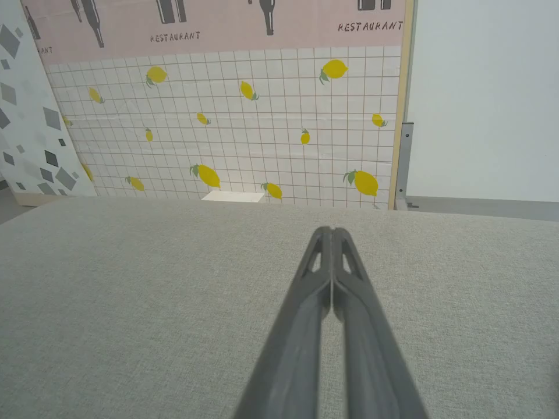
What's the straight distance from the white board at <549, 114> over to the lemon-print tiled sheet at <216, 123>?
The distance is about 112.7 cm.
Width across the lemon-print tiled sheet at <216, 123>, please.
Maybe 47.5 cm.
